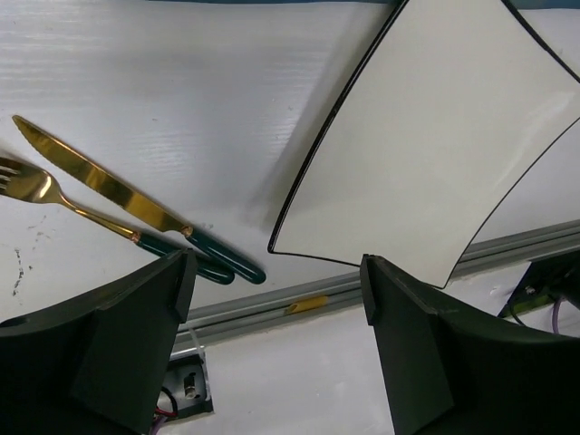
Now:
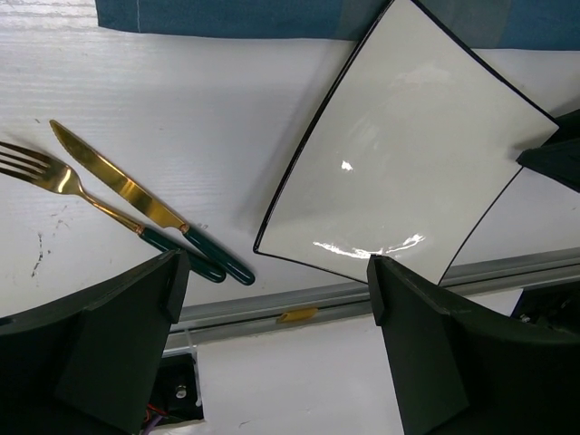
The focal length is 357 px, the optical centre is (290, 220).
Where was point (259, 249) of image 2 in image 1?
[274, 249]
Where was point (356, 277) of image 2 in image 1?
hidden
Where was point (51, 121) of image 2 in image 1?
[14, 117]
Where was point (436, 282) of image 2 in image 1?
[451, 265]
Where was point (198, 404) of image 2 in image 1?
[208, 399]
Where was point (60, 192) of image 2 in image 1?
[36, 201]
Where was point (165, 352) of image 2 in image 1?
[173, 353]
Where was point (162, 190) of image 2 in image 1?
[159, 191]
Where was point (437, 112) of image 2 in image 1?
[468, 86]
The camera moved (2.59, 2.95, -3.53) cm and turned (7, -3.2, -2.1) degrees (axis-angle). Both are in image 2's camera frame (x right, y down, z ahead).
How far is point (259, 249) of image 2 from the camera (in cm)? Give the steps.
Same point in image 1: (274, 249)
Lens distortion: small
Corrected for the turn = (274, 249) rotated by (-7, 3.2, 2.1) degrees = (292, 293)
Parallax in y = 293 − 249 = 44 px
Pixels from centre = 293 − 220 = 73 px
Depth = (focal length × move down − pixels from centre × move ahead) ÷ parallax = (357 × 2.95 − 73 × (-3.53)) ÷ 44 = (1053.15 − (-257.69)) ÷ 44 = 1310.84 ÷ 44 = 29.8 cm
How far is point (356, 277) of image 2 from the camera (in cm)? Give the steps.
Same point in image 1: hidden, so can't triangulate
Depth by eye ≈ 34.8 cm
